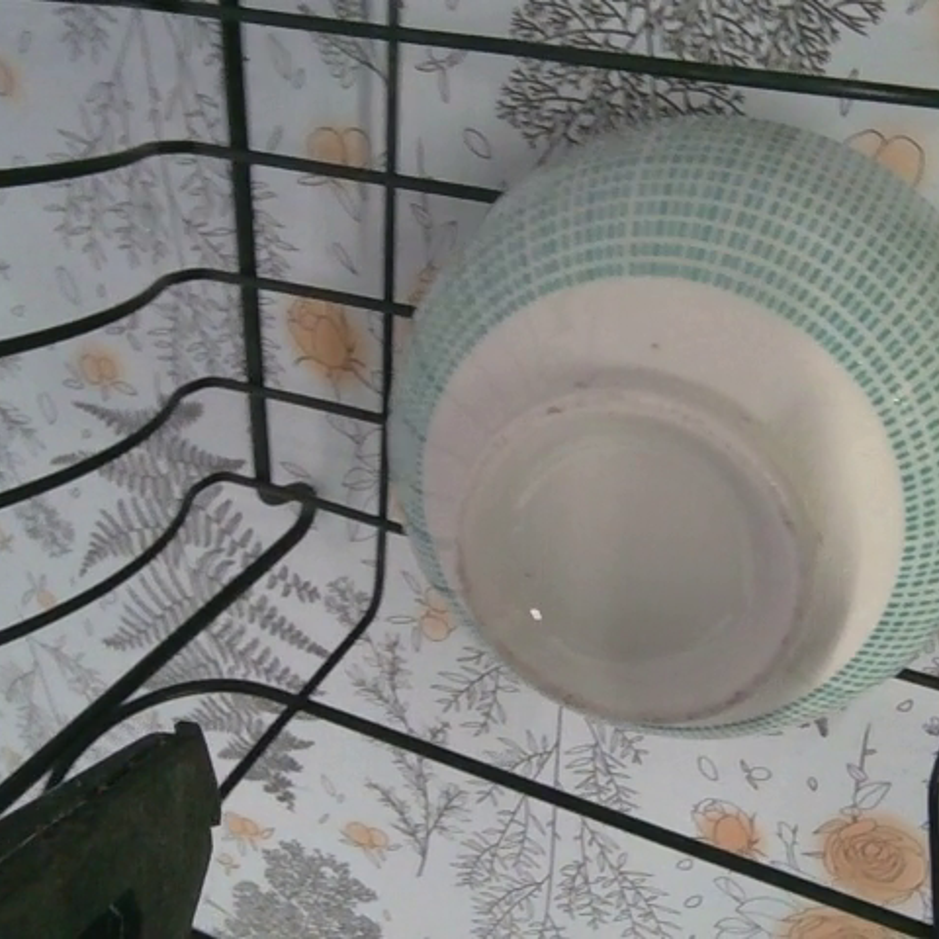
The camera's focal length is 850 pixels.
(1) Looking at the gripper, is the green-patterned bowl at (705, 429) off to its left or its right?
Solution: right
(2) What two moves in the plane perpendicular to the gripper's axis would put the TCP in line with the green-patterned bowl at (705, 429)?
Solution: 15 mm to the right, 33 mm up
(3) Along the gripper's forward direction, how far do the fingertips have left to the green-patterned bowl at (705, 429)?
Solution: 23 mm
